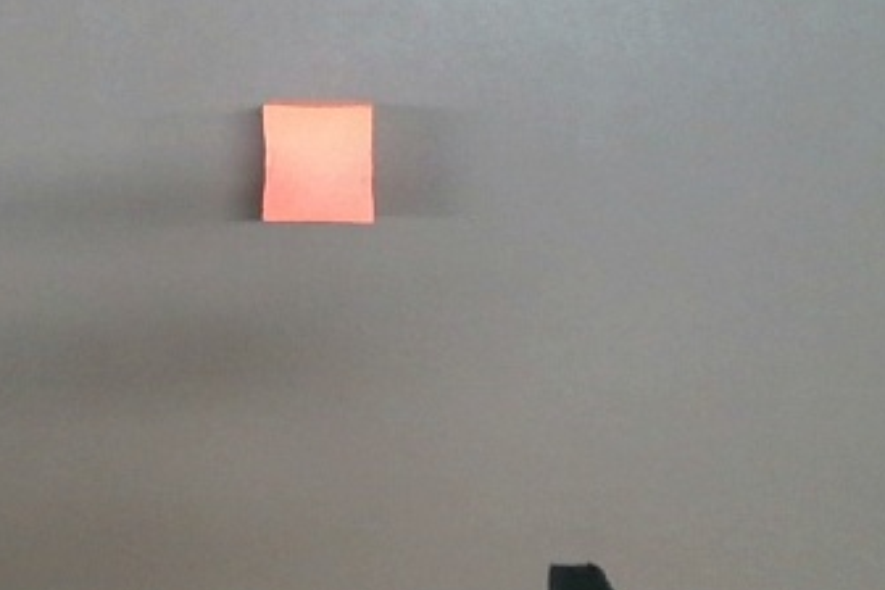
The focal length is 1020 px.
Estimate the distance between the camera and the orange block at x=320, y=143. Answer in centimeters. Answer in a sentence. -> The camera sees the orange block at x=320, y=143 at a depth of 54.6cm.
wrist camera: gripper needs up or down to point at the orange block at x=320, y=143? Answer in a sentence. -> To point straight at the orange block at x=320, y=143, the robot's hand shifts in its camera picture up.
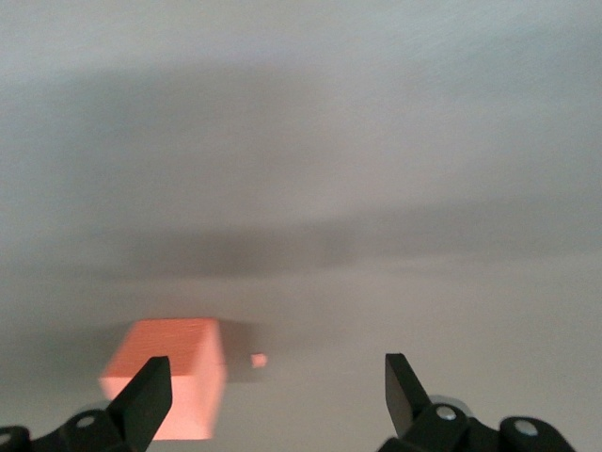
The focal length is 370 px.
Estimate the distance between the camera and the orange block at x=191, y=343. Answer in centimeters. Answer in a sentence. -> The camera sees the orange block at x=191, y=343 at a depth of 26.3cm.
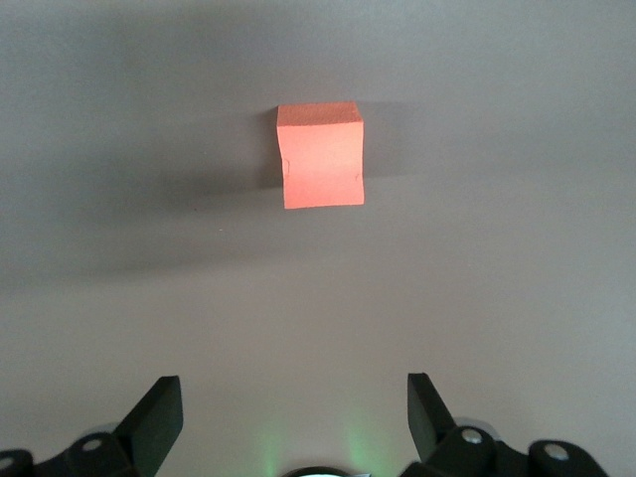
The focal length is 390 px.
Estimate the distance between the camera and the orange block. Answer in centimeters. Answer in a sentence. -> The camera sees the orange block at a depth of 26.4cm.
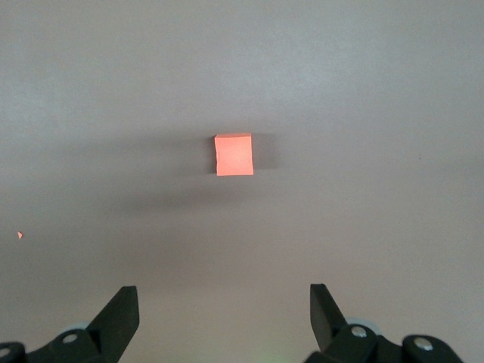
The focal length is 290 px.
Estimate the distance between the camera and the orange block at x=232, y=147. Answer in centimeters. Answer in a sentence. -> The camera sees the orange block at x=232, y=147 at a depth of 46.8cm.
